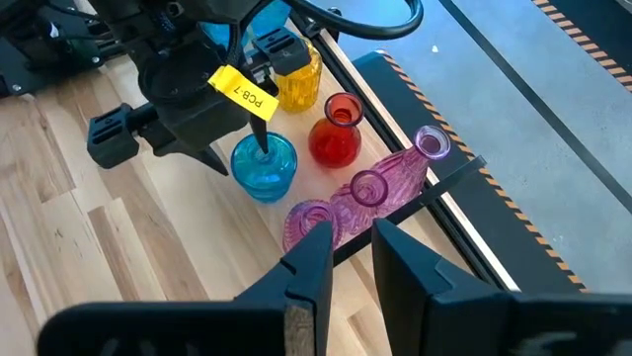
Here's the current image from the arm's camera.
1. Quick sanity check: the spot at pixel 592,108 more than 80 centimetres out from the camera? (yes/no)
yes
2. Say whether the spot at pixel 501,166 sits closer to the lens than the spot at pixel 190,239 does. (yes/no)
no
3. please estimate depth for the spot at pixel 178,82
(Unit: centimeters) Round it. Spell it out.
twenty centimetres
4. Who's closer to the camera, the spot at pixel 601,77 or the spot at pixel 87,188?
the spot at pixel 87,188
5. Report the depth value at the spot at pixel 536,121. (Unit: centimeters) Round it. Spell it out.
one hundred sixty-two centimetres
